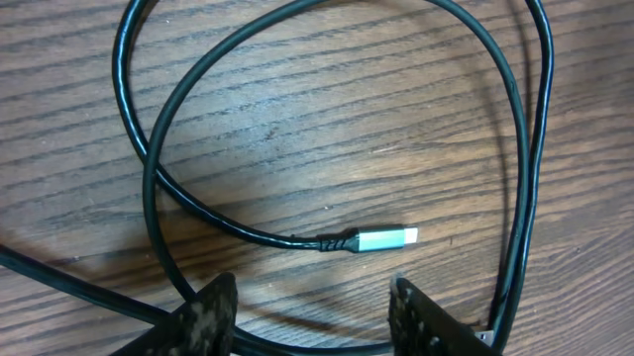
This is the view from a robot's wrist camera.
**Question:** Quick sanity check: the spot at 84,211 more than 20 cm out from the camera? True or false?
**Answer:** false

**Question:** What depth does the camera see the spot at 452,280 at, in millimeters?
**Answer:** Its depth is about 152 mm.

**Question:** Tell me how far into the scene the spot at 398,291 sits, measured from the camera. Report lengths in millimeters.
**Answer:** Looks like 86 mm.

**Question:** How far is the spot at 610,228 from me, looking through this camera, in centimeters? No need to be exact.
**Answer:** About 18 cm.

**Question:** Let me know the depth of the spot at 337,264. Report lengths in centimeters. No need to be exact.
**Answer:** Maybe 14 cm.

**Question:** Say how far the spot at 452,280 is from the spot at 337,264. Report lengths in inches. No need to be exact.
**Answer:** Somewhere around 2 in.

